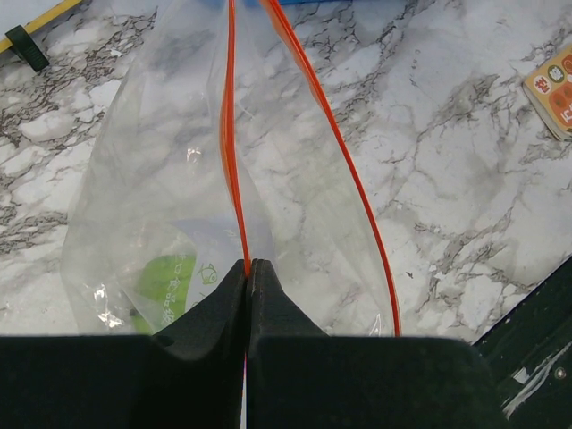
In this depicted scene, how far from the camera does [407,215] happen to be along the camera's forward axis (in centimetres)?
37.7

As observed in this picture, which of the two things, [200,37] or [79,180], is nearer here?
[79,180]

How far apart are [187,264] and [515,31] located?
1.459 ft

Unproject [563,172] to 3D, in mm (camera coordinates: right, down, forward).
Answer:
(308, -47, 440)

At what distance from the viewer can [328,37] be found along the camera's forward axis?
0.382m

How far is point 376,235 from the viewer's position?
0.366m

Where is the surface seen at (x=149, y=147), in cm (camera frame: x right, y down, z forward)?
(-11.4, -5.6, 31.9)

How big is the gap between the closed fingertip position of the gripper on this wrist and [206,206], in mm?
187

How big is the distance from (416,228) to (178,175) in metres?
0.227

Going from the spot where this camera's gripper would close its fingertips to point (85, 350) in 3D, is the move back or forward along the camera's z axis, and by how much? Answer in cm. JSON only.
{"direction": "back", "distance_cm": 11.6}

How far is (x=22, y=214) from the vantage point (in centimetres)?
28.6

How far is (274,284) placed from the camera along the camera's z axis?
4.47 inches

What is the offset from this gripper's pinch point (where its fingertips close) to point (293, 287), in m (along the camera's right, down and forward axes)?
(0.020, 0.043, 0.188)

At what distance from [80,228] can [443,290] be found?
0.328 meters

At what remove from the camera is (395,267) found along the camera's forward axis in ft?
1.200

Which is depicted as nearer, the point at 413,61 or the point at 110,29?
the point at 110,29

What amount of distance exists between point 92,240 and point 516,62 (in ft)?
1.564

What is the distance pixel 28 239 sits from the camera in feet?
0.932

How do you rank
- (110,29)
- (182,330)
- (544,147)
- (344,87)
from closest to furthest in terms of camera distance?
1. (182,330)
2. (110,29)
3. (344,87)
4. (544,147)

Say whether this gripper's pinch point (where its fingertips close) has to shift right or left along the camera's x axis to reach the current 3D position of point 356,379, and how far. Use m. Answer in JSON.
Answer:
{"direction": "right", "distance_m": 0.019}

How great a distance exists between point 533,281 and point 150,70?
426mm

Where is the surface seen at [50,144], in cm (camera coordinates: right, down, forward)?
(-18.7, -5.6, 29.8)

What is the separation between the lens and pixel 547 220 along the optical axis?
42.4 cm

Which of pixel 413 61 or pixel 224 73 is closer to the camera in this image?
pixel 224 73

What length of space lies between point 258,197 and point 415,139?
0.565ft

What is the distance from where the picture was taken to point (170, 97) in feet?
1.084

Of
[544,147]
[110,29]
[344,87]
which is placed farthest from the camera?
[544,147]
